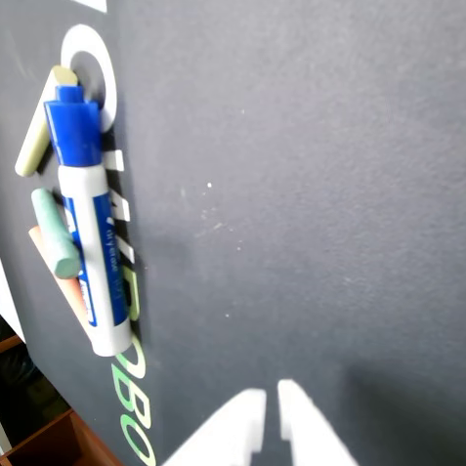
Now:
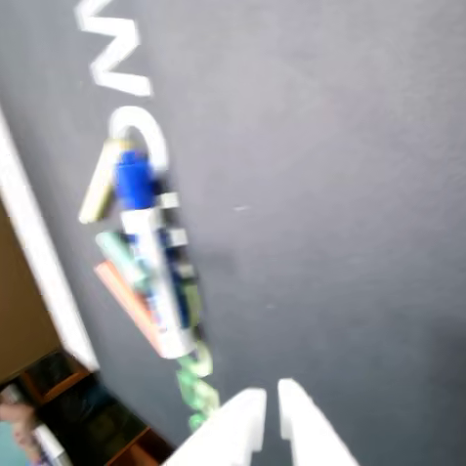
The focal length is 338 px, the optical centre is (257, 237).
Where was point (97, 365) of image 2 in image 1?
[24, 340]
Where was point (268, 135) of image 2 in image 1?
[253, 87]
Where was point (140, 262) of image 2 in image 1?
[72, 235]
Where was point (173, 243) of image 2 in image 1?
[116, 217]
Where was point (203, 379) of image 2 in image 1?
[136, 381]
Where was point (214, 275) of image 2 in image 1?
[161, 265]
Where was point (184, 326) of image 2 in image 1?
[115, 322]
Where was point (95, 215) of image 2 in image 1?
[26, 166]
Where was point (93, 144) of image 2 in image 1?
[34, 75]
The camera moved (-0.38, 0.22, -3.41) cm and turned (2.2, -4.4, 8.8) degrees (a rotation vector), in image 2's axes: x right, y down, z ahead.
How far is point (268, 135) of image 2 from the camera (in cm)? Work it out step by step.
Same point in image 1: (253, 87)
Lens distortion: small
With the camera's turn undone = (253, 87) rotated by (-2.2, 4.4, -8.8) degrees = (257, 103)
Disparity in y = 103 - 135 = -32 px
Pixels from centre = 103 - 237 = -134 px
Depth = (focal length × move down - pixels from centre × move ahead) / disparity = (338 × 0.22 - (-134) × (-3.41)) / (-32) = (74.36 - 456.94) / (-32) = -382.58 / (-32) = 12.0 cm
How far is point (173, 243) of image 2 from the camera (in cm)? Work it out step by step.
Same point in image 1: (116, 217)
Lens distortion: small
With the camera's turn undone = (116, 217) rotated by (-2.2, 4.4, -8.8) degrees = (145, 250)
Disparity in x = 145 - 173 = -28 px
Pixels from centre = 145 - 257 = -112 px
Depth = (focal length × move right - pixels from centre × move ahead) / disparity = (338 × (-0.38) - (-112) × (-3.41)) / (-28) = (-128.44 - 381.92) / (-28) = -510.36 / (-28) = 18.2 cm
